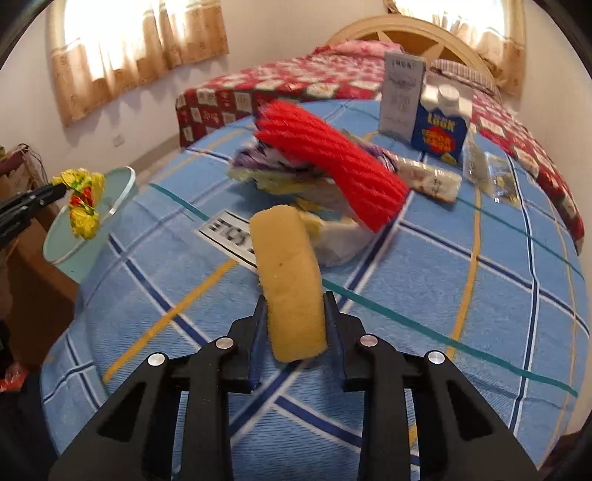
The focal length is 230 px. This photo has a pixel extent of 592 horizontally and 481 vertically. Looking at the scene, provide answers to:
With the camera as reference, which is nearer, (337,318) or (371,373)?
(371,373)

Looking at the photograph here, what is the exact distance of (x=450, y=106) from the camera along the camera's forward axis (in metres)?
0.194

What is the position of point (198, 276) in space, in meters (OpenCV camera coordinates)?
(-0.067, 0.024, 0.151)

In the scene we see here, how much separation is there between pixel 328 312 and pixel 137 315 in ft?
0.419

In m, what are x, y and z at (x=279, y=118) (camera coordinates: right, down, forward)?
(-0.008, -0.080, 0.132)

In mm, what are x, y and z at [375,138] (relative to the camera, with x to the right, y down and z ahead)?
(113, -141, 274)

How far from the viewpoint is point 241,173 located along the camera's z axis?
0.194m

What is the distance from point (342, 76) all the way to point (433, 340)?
33.70 inches

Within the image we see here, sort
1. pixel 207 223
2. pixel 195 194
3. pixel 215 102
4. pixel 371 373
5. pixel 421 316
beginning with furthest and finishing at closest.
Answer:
1. pixel 215 102
2. pixel 195 194
3. pixel 207 223
4. pixel 421 316
5. pixel 371 373

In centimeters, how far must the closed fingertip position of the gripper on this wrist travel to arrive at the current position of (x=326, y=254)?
4.0

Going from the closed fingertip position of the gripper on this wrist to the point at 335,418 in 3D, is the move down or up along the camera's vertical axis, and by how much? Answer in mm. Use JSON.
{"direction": "down", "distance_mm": 52}

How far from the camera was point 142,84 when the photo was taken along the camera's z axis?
43.25 inches

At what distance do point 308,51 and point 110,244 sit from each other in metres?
2.902

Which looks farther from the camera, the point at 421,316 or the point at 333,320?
the point at 421,316

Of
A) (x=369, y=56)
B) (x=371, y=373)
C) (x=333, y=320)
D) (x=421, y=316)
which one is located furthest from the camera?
(x=369, y=56)

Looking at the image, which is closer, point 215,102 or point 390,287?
point 390,287

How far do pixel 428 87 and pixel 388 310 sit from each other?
28.5cm

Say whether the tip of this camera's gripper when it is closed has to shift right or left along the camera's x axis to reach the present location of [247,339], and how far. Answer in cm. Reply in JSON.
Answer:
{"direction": "left", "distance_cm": 1.8}

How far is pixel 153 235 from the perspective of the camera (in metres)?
0.173

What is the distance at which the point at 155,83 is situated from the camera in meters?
1.227

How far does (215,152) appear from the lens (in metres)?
0.260

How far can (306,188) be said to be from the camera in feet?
0.559

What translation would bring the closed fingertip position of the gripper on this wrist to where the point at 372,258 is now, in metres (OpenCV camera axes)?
(0.056, -0.026, 0.027)

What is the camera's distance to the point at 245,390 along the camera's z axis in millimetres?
64

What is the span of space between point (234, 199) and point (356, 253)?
0.120 meters

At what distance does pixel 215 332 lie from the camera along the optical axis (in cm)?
12.4

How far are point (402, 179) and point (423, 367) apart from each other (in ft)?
0.621
